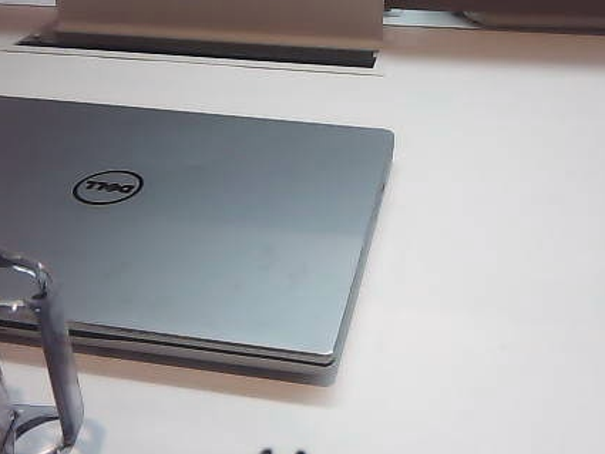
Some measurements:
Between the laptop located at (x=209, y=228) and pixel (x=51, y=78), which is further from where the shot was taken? pixel (x=51, y=78)
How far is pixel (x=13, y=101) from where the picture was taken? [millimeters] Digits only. 511
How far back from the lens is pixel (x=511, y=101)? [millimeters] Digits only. 546
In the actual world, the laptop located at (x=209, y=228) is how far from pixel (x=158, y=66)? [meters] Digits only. 0.323
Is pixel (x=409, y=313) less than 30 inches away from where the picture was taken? Yes.
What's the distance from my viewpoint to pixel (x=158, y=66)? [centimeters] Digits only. 63.2
